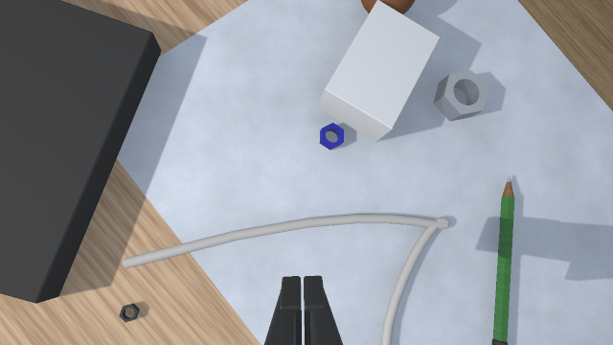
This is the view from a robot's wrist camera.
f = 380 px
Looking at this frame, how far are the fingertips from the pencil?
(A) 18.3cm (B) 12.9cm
(A) 18.3cm
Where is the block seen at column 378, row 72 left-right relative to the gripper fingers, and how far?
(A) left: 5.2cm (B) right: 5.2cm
(B) right: 5.2cm
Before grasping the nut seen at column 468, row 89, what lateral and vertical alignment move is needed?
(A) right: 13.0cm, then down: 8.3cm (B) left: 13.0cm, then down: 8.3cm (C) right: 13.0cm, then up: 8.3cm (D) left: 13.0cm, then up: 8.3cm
(C) right: 13.0cm, then up: 8.3cm
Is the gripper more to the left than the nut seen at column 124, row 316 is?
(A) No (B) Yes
(A) No
